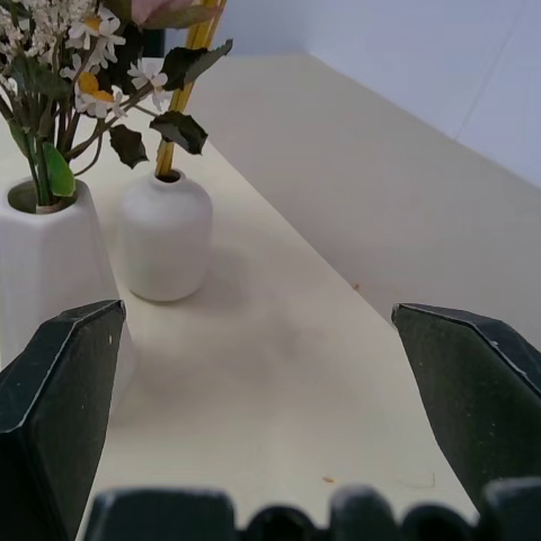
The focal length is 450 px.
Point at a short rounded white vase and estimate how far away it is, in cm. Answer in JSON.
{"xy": [166, 220], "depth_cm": 30.9}
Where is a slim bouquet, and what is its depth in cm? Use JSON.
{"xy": [53, 62], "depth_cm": 15.9}
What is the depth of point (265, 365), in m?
0.33
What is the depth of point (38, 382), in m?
0.06
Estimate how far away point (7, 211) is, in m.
0.19
